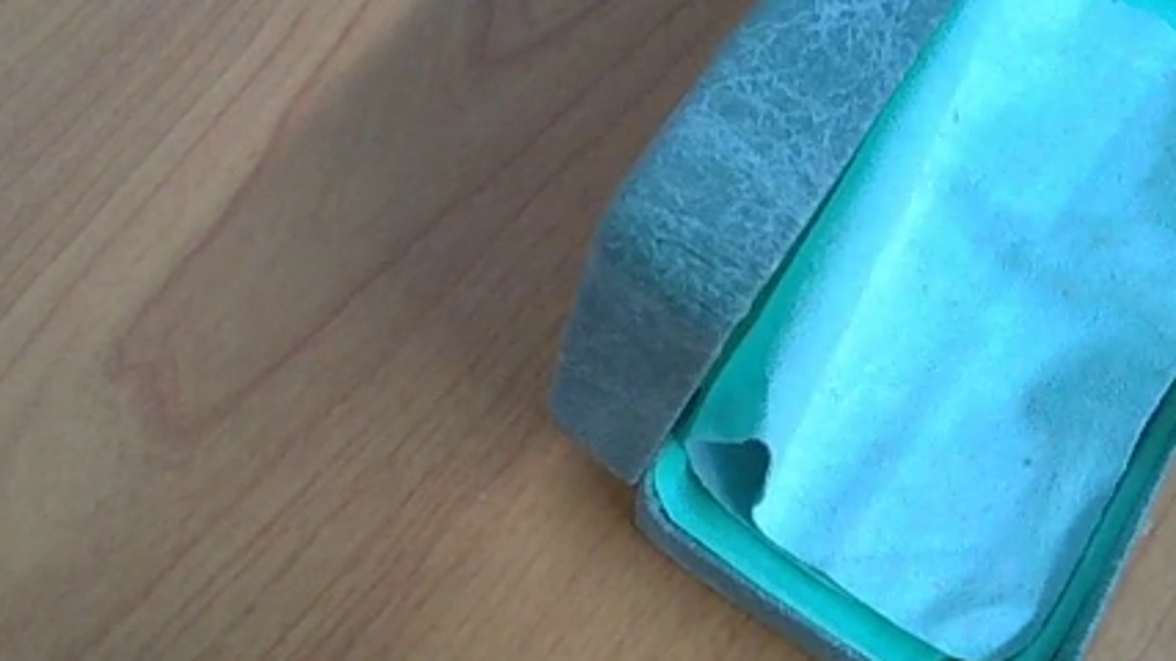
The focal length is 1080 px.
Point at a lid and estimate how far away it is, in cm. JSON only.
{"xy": [725, 188], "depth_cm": 10.0}
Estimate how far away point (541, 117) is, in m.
0.20
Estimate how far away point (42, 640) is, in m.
0.17
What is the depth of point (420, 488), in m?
0.18
